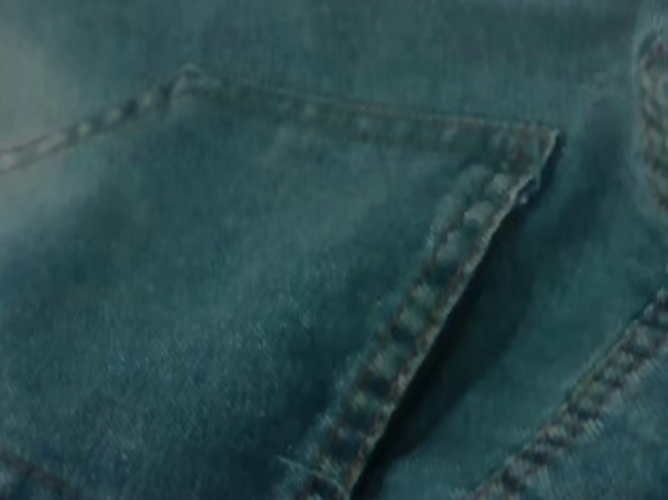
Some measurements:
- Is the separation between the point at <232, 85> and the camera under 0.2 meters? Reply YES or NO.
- NO
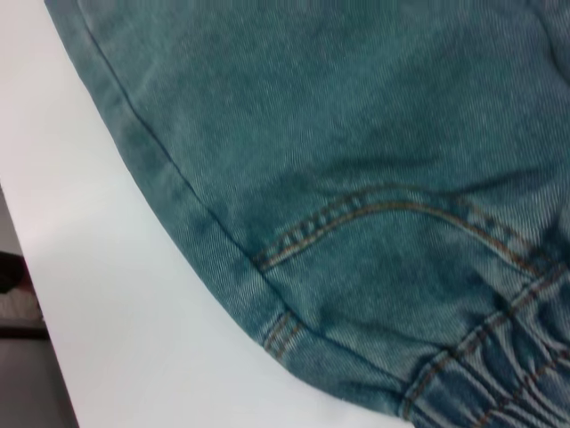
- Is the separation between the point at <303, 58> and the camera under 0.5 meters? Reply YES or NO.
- YES
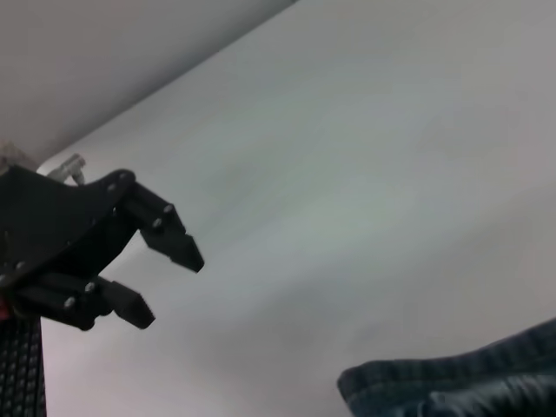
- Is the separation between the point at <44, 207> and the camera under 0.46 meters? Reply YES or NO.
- YES
